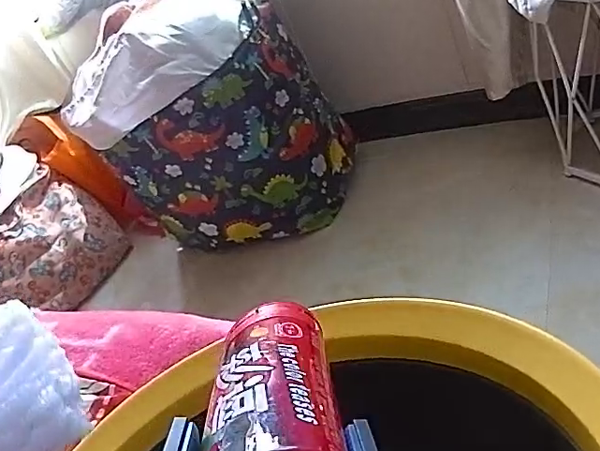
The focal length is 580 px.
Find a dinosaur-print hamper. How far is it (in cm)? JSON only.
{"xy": [251, 155], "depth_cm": 117.7}
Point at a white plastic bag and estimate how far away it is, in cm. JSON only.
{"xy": [178, 40], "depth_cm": 103.7}
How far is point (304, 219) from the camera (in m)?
1.297
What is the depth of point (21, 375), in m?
0.158
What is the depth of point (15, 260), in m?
1.383
